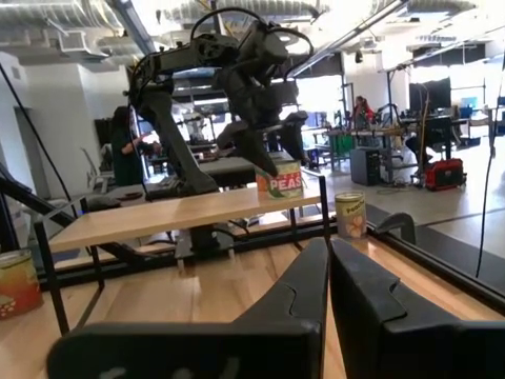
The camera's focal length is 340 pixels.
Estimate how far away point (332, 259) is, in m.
0.090
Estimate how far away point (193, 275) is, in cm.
66.9
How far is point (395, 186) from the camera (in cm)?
505.2
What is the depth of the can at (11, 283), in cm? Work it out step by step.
Real size ≈ 10.6 cm
Edge pixels: (4, 253), (19, 313)
Apparent size = sqrt((19 - 4)^2 + (313 - 253)^2) = 62 px
Depth = focal length * real size / apparent size = 340 * 10.6 / 62 = 58.1 cm
